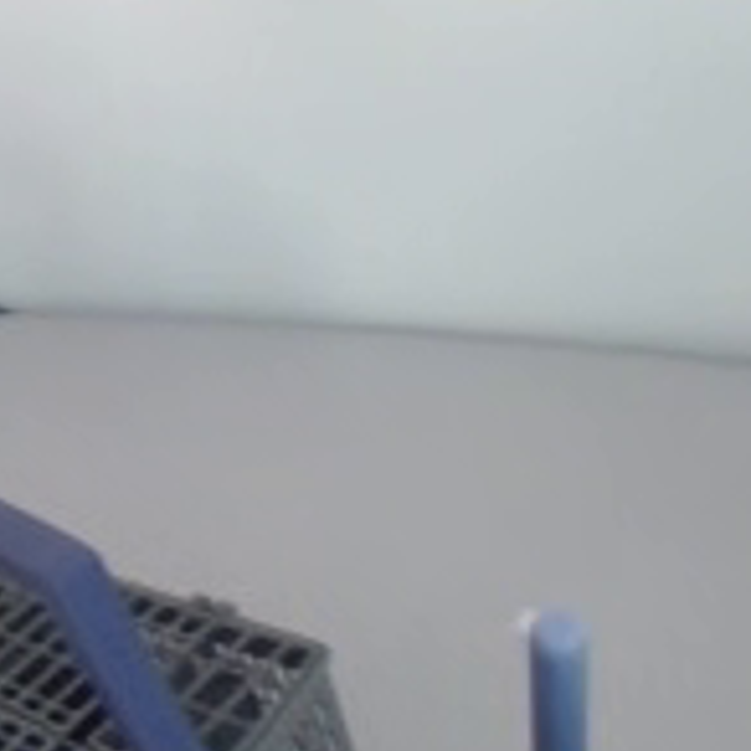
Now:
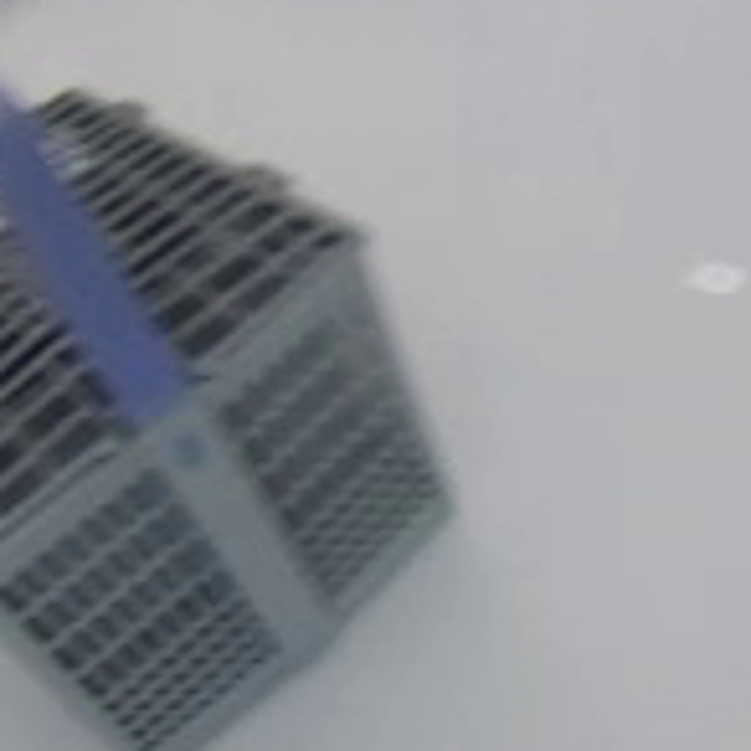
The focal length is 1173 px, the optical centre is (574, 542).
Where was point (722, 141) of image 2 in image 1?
[520, 513]
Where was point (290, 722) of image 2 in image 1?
out of view
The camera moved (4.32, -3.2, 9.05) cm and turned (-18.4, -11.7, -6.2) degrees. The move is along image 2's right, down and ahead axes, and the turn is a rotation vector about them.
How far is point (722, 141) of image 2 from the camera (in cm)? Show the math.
Same point in image 1: (520, 513)
Lens distortion: too large to triangulate
Depth by eye ≈ 50.1 cm
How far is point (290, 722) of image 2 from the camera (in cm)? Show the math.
Same point in image 1: out of view, so can't triangulate
Depth by eye ≈ 36.0 cm
